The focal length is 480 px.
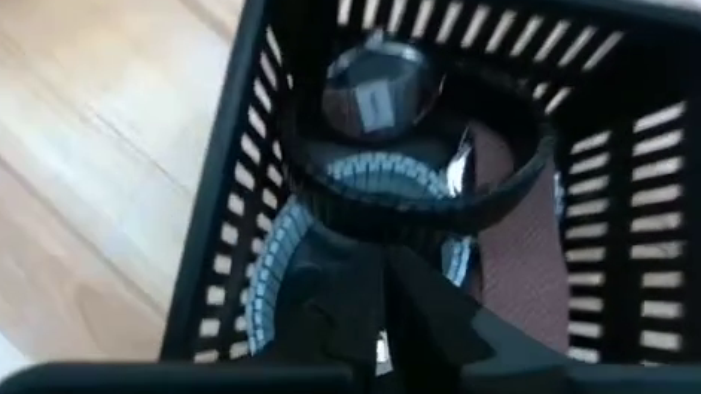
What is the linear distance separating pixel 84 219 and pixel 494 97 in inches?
5.04

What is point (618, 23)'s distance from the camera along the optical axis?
114mm

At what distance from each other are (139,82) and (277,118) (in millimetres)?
67

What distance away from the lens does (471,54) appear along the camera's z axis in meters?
0.129

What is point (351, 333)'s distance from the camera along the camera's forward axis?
66 millimetres

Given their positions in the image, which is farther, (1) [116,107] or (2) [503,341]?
(1) [116,107]

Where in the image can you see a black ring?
(418,207)

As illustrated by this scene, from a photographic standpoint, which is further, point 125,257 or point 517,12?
point 125,257

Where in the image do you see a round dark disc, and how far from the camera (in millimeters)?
[371,89], 126 millimeters

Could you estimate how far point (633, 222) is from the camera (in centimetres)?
12.8

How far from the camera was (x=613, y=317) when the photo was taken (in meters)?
0.127

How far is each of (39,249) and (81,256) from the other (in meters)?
0.013

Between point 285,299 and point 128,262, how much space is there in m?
0.058

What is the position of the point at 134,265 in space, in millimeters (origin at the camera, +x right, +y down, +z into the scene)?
(-66, 21, 147)

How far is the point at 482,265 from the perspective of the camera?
12.2 cm

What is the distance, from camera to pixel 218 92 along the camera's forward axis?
160 millimetres

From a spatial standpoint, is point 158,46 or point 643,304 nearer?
point 643,304

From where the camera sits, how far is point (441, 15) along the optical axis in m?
0.119

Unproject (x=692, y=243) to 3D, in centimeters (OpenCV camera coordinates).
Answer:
(7.6, 1.0, 11.0)
